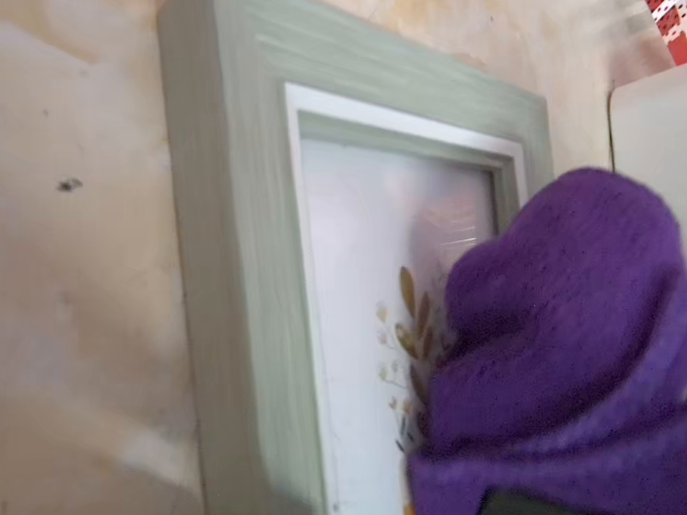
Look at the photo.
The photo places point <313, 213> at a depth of 11.9 cm.
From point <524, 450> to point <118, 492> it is 8.8 cm.
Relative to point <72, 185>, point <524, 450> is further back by 3.4 cm.
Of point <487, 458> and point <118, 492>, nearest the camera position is point <118, 492>.
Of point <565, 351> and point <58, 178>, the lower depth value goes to point <58, 178>.
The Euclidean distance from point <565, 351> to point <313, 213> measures 6.3 cm.
